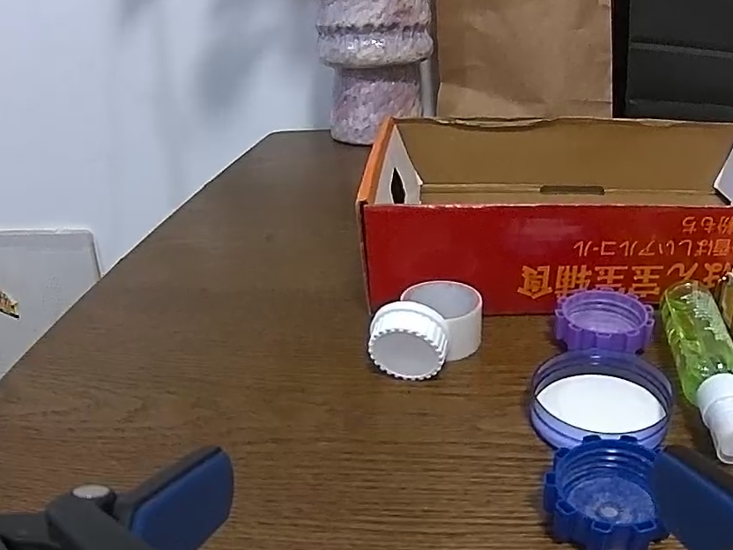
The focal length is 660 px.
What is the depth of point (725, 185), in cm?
57.4
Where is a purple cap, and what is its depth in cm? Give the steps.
Position in the image: (593, 320)
Edge pixels: (555, 318), (653, 323)
Size in the image = sqrt((653 - 555)^2 + (323 - 318)^2) = 98 px
Real size ≈ 5.4 cm
Depth = focal length * real size / size in the image = 660 * 5.4 / 98 = 36.4 cm
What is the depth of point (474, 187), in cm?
59.2
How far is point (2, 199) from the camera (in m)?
0.95
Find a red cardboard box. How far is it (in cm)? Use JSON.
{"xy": [529, 213], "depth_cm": 35.9}
